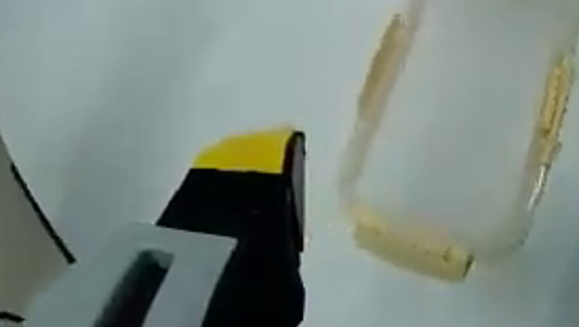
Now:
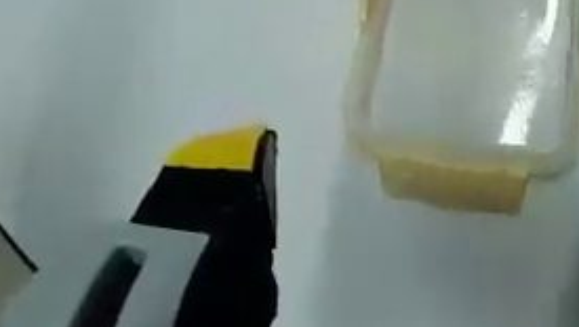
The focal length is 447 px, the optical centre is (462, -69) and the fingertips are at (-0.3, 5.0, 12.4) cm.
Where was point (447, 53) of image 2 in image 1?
[427, 150]
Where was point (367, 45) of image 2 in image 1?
[363, 130]
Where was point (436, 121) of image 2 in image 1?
[410, 202]
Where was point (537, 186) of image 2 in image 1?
[484, 264]
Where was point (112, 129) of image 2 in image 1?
[151, 143]
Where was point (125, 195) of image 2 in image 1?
[154, 197]
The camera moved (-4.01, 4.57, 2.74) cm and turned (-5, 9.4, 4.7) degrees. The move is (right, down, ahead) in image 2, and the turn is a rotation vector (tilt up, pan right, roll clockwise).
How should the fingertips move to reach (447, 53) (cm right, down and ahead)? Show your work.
Match in image 1: (427, 150)
Lens distortion: large, but it mostly cancels out here
Corrected for the turn = (427, 150) rotated by (5, -9.4, -4.7) degrees = (371, 113)
Shift in x = 371 − 447 = -76 px
Pixels from centre = 371 − 462 = -91 px
Depth = (focal length × move right − pixels from centre × move ahead) / shift = (447 × (-4.01) − (-91) × 2.74) / (-76) = (-1792.47 − (-249.34)) / (-76) = -1543.13 / (-76) = 20.3 cm
Right of the camera ≈ -0.7 cm
Down from the camera ≈ 5.7 cm
From the fingertips = (right, down, depth) − fingertips = (-0.7, 5.7, 20.3) − (-0.3, 5.0, 12.4) = (-0.4, 0.7, 7.9) cm
Would the fingertips close on that exact spot? no
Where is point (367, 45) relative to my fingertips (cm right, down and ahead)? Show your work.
Match in image 1: (363, 130)
Lens distortion: large, but it mostly cancels out here
Corrected for the turn = (363, 130) rotated by (5, -9.4, -4.7) degrees = (303, 103)
Shift in x = 303 − 367 = -64 px
Pixels from centre = 303 − 462 = -159 px
Depth = (focal length × move right − pixels from centre × move ahead) / shift = (447 × (-4.01) − (-159) × 2.74) / (-64) = (-1792.47 − (-435.66)) / (-64) = -1356.81 / (-64) = 21.2 cm
Right of the camera ≈ -4.6 cm
Down from the camera ≈ 5.6 cm
From the fingertips = (right, down, depth) − fingertips = (-4.6, 5.6, 21.2) − (-0.3, 5.0, 12.4) = (-4.3, 0.6, 8.8) cm
Would the fingertips close on that exact spot? no
